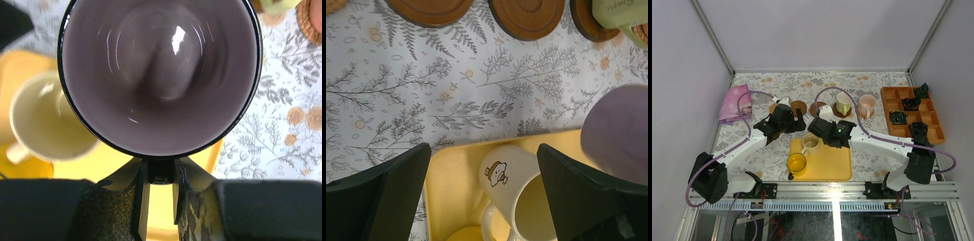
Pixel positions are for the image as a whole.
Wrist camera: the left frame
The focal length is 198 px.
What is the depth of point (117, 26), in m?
0.121
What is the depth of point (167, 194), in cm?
29.8
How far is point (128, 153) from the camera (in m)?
0.101
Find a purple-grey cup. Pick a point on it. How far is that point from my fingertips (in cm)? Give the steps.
Where the fingertips would meet: at (161, 147), depth ≈ 14.9 cm
Purple-grey cup: at (160, 75), depth ≈ 14.4 cm
Forward = object depth − fingertip depth = 14.4 − 14.9 = -0.5 cm
Right of the fingertips ≈ -0.1 cm
Down from the fingertips ≈ -5.3 cm
Distance = √(forward² + right² + down²) = √((-0.5)² + (-0.1)² + (-5.3)²) = 5.3 cm
